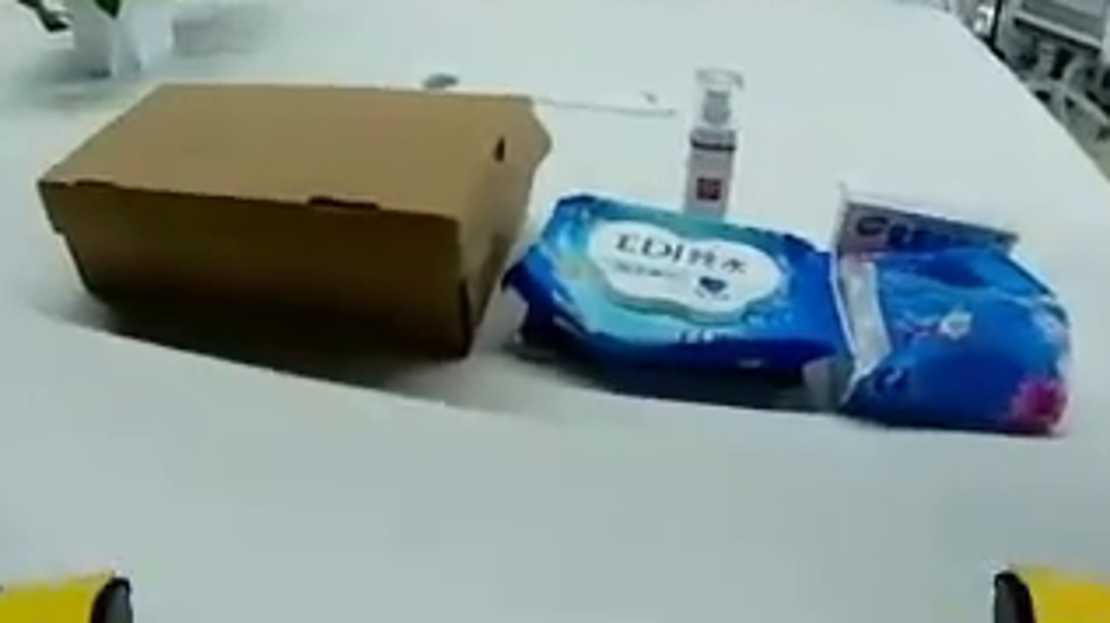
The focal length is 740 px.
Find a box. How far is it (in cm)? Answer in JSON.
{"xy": [355, 215], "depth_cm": 36.3}
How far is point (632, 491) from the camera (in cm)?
32.7
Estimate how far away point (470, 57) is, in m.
0.79
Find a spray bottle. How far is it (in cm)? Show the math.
Pixel: (712, 145)
Endpoints: (703, 216), (722, 70)
Span in the image = √((722 - 703)² + (216 - 70)²) = 147 px
Physical span ≈ 9.2 cm
Distance = focal length · physical span / span in the image = 740 · 9.2 / 147 = 46.3 cm
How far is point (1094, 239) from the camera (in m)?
0.50
